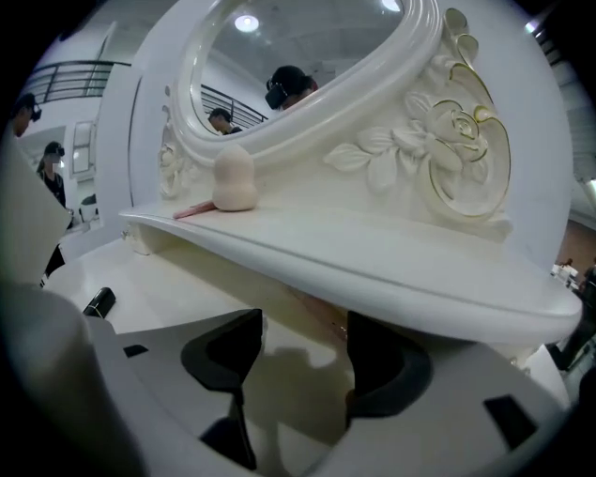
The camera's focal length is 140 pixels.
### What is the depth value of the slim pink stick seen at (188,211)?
~4.1 inches

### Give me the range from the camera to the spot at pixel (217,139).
~6.9 inches

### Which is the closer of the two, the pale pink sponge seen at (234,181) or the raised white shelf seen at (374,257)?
the raised white shelf

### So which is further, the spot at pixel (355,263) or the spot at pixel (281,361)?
the spot at pixel (281,361)

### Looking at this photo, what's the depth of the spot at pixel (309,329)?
~4.4 inches

